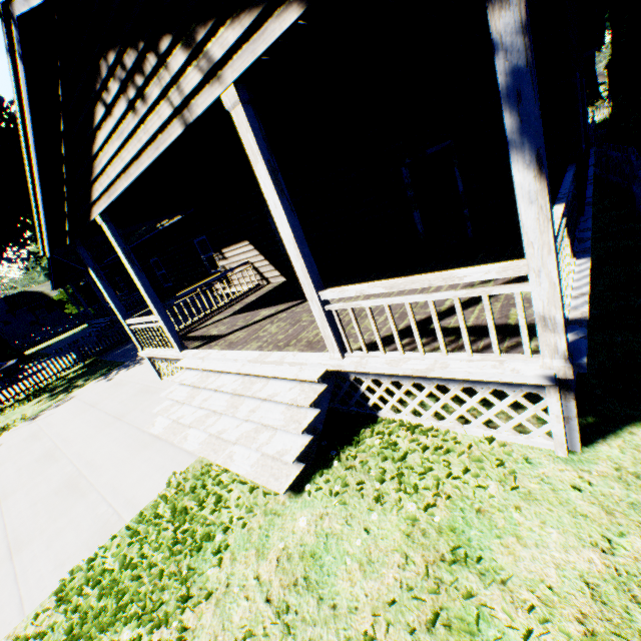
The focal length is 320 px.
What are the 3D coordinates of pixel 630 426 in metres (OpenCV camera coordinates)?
(3.14, 1.07, 3.24)

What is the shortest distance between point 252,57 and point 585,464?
5.03 m

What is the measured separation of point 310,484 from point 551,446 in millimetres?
2733

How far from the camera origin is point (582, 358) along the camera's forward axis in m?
2.84

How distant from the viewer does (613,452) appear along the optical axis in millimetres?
3078

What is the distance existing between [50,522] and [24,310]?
4835 cm

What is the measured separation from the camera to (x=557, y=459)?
3.21m

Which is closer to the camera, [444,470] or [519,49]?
[519,49]

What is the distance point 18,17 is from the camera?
13.4 ft

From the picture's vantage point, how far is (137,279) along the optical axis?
7.19 meters

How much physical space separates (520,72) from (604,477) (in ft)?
11.1

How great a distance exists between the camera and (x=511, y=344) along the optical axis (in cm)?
352

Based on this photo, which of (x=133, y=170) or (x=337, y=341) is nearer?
(x=337, y=341)

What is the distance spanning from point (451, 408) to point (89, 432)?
8.79 m

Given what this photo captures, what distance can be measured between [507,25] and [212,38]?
2.73 metres

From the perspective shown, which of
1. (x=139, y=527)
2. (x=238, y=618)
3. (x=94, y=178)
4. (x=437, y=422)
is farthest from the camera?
(x=94, y=178)

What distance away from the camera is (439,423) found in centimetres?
410

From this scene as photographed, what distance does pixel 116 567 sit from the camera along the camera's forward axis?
4.00 metres

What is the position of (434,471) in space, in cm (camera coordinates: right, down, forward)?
(128, 169, 360)

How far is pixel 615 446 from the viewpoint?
3121mm

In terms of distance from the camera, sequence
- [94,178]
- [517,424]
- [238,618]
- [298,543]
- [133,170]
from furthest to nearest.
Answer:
[94,178] → [133,170] → [517,424] → [298,543] → [238,618]

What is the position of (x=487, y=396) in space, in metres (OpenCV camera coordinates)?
(1.82, 0.83, 3.50)
